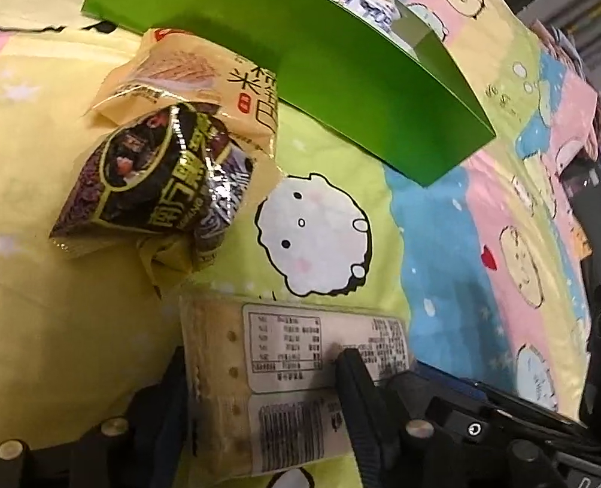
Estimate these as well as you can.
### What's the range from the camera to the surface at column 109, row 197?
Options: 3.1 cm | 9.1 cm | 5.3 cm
9.1 cm

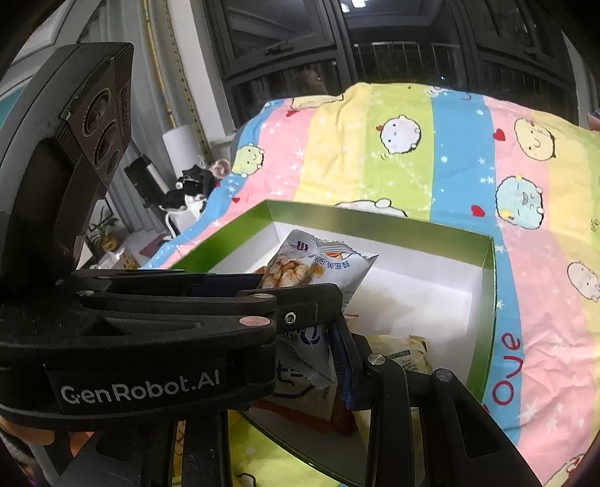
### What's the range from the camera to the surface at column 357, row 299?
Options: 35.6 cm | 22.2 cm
22.2 cm

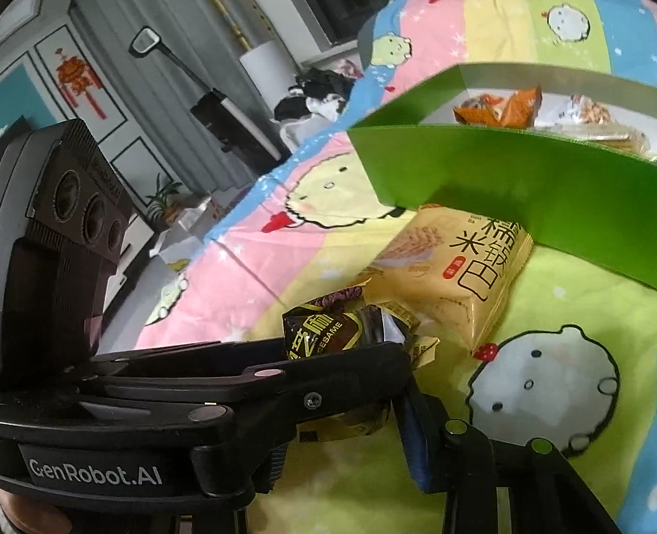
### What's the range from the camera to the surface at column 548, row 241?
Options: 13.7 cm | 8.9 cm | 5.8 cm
13.7 cm

